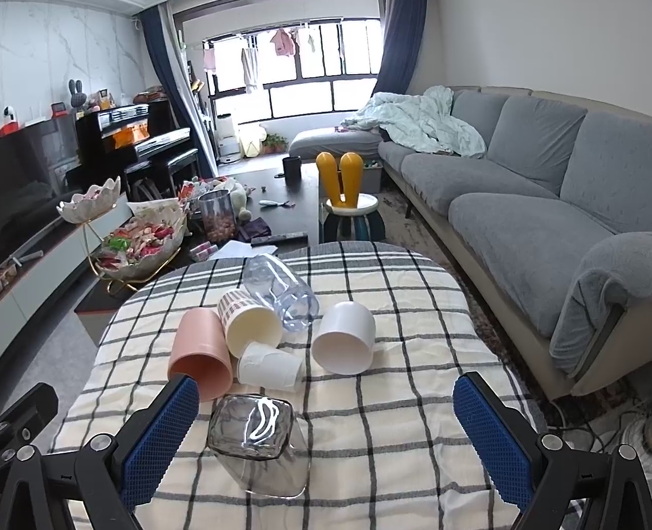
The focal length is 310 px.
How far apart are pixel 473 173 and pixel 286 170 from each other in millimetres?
877

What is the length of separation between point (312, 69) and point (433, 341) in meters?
4.642

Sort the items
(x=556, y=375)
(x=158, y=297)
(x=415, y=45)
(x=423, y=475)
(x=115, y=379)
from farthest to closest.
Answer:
1. (x=415, y=45)
2. (x=556, y=375)
3. (x=158, y=297)
4. (x=115, y=379)
5. (x=423, y=475)

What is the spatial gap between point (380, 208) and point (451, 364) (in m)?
1.838

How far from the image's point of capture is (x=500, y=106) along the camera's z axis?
1.631 meters

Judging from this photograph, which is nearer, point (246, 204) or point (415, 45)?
point (246, 204)

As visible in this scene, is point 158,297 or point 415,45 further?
point 415,45

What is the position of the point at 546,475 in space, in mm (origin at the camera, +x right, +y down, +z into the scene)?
(50, 46, 45)

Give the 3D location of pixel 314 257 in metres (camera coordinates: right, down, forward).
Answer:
(-0.021, -0.014, 0.576)

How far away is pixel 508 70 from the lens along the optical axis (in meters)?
1.706

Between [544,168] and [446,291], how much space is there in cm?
126.7

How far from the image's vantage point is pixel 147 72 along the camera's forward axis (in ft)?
8.946

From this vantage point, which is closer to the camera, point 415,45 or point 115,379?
point 115,379

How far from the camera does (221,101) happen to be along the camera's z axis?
13.481 feet

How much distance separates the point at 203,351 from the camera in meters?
0.298

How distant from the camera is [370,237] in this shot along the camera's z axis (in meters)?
1.610

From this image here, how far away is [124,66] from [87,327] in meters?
3.194

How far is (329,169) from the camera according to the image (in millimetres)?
1371

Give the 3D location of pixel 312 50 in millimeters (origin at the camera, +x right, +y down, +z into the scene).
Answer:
(-181, -2871, 3471)

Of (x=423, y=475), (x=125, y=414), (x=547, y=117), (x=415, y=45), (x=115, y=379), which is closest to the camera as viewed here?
(x=423, y=475)

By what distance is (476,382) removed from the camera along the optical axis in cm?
8.9

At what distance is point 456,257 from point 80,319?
1.329 meters

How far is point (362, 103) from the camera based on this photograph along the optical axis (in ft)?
14.105
